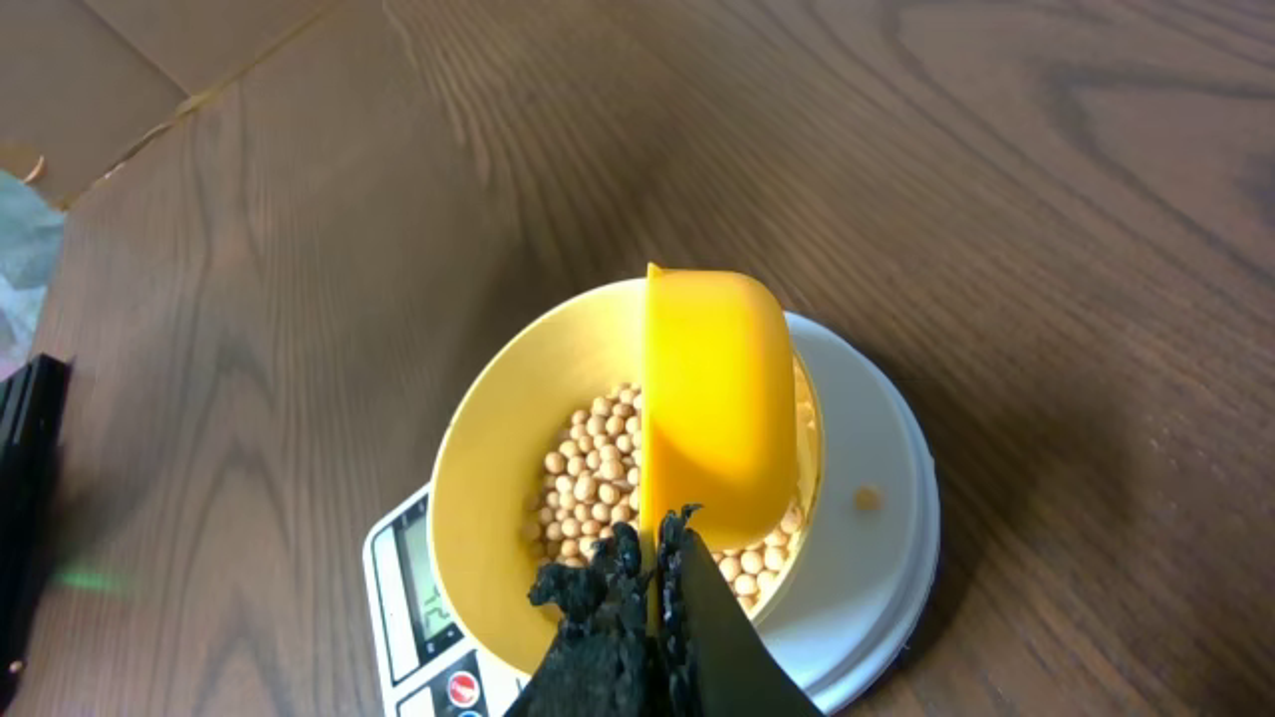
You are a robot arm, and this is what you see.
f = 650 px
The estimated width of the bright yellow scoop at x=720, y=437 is three centimetres.
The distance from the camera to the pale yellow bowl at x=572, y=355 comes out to twenty-two centimetres.
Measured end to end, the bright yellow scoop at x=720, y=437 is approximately six centimetres.
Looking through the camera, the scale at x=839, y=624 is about eighteen centimetres away.
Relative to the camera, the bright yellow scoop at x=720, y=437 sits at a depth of thirteen centimetres.
